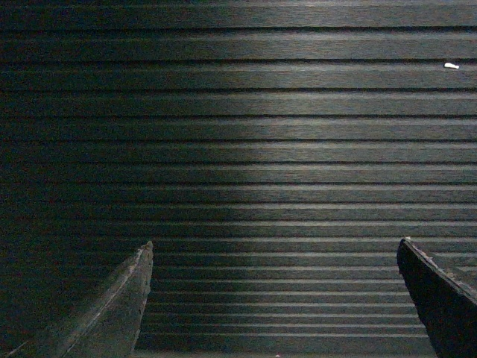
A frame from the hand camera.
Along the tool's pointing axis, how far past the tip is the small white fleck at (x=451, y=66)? 19 centimetres
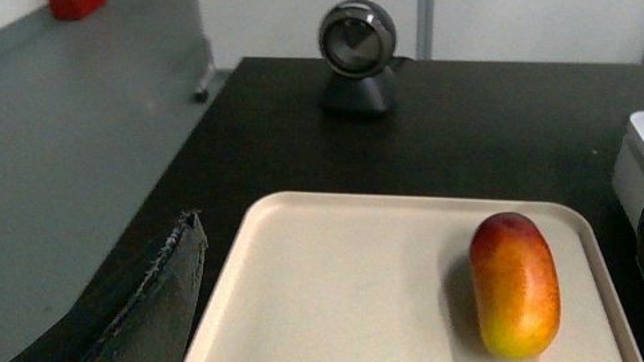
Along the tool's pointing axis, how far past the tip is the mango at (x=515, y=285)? 17 centimetres
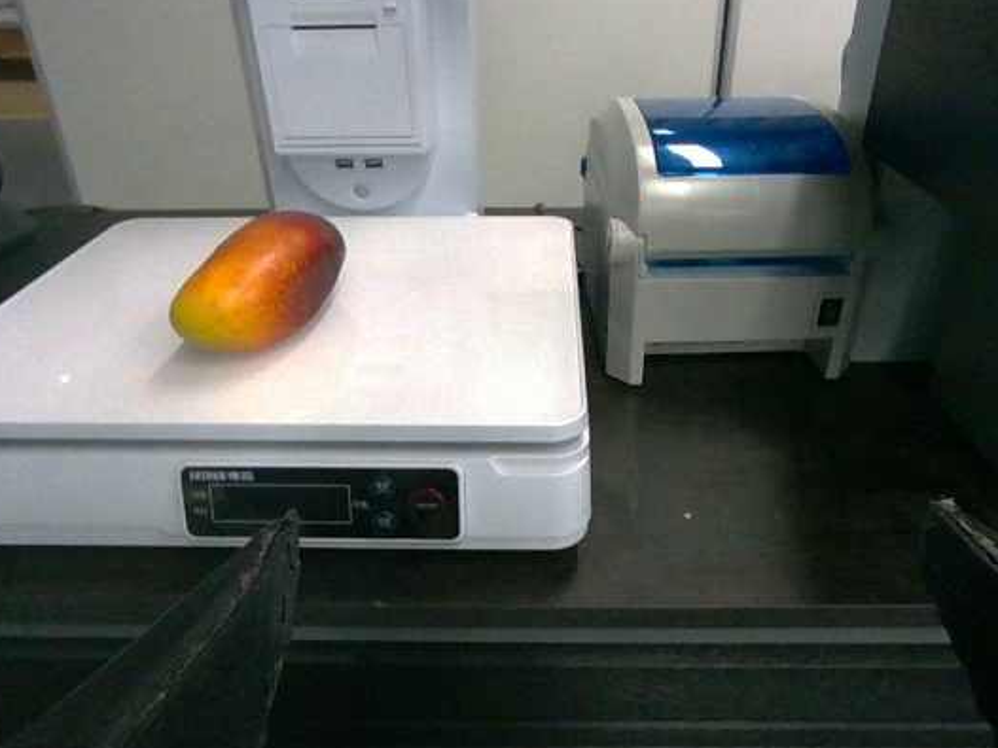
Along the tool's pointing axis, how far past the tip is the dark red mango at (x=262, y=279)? 27 centimetres
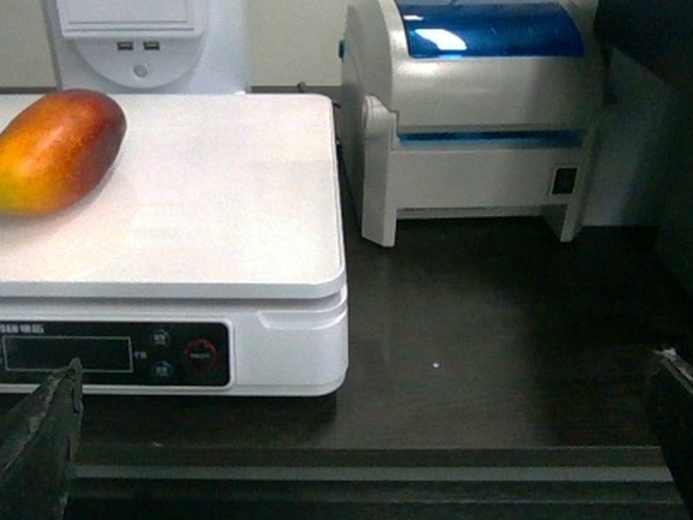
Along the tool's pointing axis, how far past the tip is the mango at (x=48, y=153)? 27 centimetres
